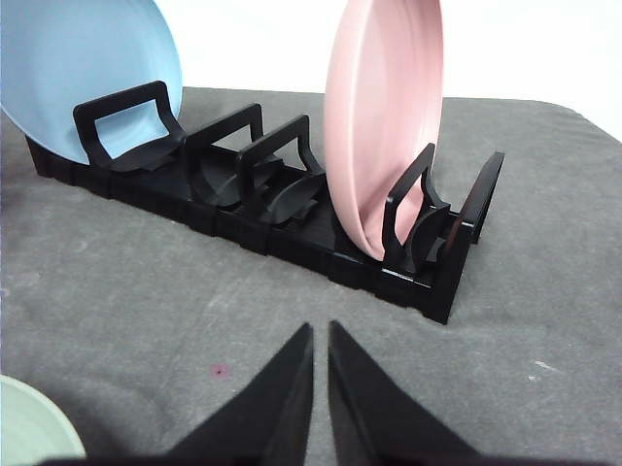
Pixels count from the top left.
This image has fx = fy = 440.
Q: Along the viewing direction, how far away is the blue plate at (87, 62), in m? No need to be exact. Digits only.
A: 0.42
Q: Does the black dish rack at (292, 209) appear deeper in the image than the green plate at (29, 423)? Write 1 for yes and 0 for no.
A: 1
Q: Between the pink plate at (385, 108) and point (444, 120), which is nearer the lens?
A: pink plate at (385, 108)
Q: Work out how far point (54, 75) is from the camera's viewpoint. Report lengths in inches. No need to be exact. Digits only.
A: 16
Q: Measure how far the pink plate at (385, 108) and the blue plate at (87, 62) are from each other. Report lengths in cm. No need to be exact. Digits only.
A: 29
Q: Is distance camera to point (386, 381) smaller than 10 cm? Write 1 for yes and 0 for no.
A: 1
